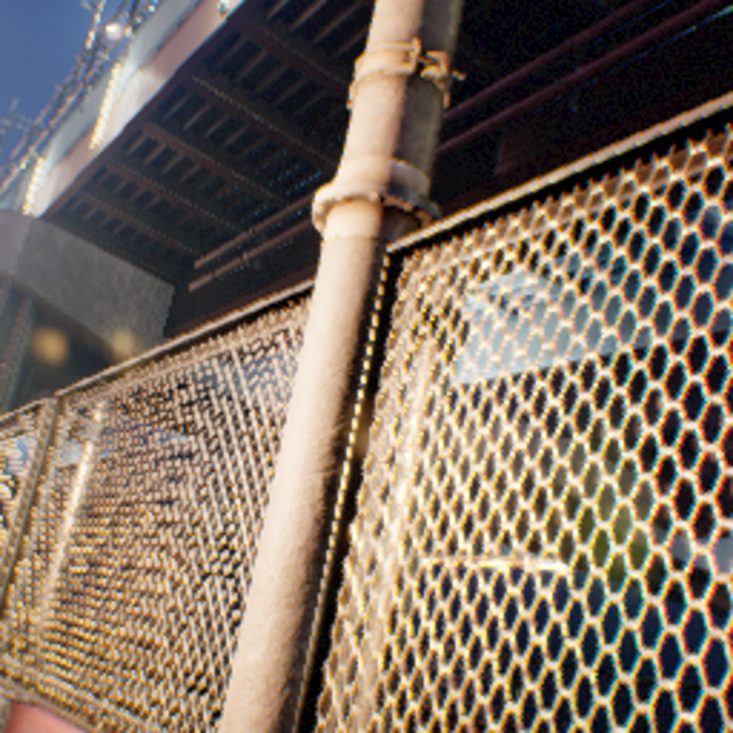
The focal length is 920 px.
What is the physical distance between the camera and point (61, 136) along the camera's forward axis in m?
20.1

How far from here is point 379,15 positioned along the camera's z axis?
2.20 m

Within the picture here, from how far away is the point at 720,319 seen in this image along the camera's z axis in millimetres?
15655

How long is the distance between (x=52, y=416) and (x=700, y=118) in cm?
302

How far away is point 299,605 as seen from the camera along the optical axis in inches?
67.9

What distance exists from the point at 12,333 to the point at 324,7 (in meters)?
10.6

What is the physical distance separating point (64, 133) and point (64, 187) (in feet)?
8.41

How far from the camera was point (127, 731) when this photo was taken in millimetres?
2271

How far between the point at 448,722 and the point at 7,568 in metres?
14.6

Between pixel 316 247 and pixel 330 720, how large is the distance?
1431cm

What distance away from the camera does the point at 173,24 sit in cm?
1459

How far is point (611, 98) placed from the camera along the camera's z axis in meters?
10.9

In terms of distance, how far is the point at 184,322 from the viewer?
19676 mm

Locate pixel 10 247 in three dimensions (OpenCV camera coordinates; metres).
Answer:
(-7.69, -2.54, 18.68)

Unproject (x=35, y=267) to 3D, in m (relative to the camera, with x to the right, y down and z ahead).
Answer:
(-7.21, -2.13, 18.94)

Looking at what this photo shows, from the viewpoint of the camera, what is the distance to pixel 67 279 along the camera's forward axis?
19327 mm

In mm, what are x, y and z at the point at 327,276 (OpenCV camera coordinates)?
(-97, -192, 1975)

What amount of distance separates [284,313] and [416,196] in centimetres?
53
